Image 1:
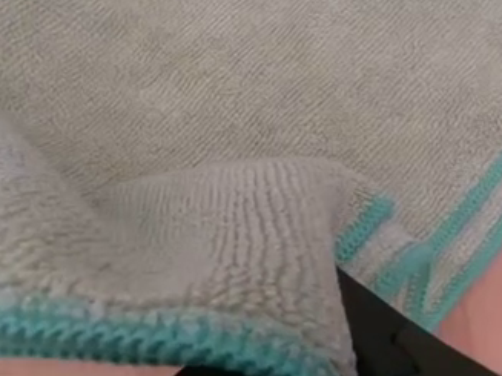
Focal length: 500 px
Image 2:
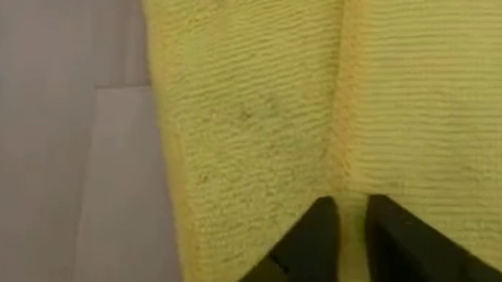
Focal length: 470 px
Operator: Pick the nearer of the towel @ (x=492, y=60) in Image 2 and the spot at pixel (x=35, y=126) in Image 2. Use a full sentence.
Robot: Between the towel @ (x=492, y=60) in Image 2 and the spot at pixel (x=35, y=126) in Image 2, the one closer to the camera is the towel @ (x=492, y=60) in Image 2.
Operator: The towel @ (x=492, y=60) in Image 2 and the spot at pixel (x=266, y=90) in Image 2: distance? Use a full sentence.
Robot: A string stretched from the towel @ (x=492, y=60) in Image 2 to the spot at pixel (x=266, y=90) in Image 2 would measure 5.7 cm.
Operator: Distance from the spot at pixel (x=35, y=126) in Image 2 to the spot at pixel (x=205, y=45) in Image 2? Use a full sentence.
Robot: The straight-line distance between the spot at pixel (x=205, y=45) in Image 2 and the spot at pixel (x=35, y=126) in Image 2 is 6.0 cm.
